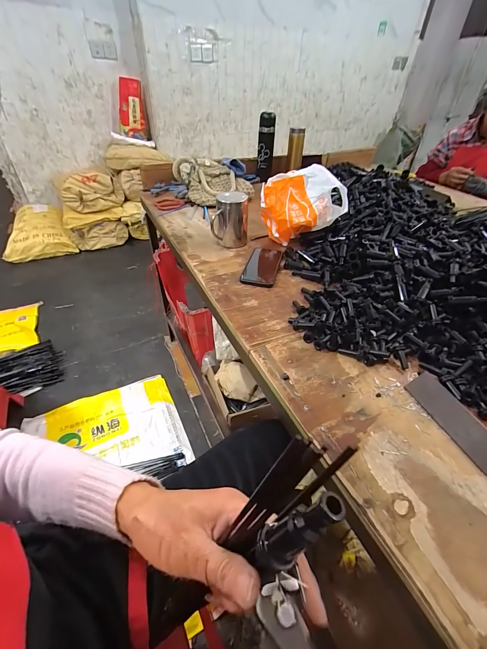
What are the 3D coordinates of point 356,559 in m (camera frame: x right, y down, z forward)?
(0.328, 0.684, 0.848)

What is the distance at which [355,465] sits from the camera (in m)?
0.345

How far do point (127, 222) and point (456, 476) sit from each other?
7.463ft

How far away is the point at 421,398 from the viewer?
40.9 cm

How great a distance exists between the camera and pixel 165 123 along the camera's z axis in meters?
2.063

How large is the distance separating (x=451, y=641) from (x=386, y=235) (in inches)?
26.42

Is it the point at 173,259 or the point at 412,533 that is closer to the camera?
the point at 412,533

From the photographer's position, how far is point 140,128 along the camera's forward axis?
6.855 ft

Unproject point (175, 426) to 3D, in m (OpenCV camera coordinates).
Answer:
(-0.270, 0.406, 1.152)

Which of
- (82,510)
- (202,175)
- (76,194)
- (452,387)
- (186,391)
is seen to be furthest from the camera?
(76,194)

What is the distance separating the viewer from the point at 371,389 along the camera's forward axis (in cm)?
42.7

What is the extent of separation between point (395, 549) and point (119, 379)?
123.8 cm

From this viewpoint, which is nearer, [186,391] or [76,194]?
[186,391]

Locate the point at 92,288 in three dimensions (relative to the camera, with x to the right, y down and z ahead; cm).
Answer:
(-91.6, -21.8, 177.0)

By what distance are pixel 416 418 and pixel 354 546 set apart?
71.6cm

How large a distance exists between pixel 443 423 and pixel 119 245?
228.3 centimetres

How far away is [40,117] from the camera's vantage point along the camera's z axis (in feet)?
6.364

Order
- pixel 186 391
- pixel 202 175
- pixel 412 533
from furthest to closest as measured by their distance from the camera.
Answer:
pixel 186 391 > pixel 202 175 > pixel 412 533

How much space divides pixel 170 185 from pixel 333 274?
0.740 meters

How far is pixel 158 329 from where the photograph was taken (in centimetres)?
152.4

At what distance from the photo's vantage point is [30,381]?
124.5 centimetres

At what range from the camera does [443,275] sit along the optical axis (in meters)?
0.551

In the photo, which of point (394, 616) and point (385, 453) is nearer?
point (385, 453)
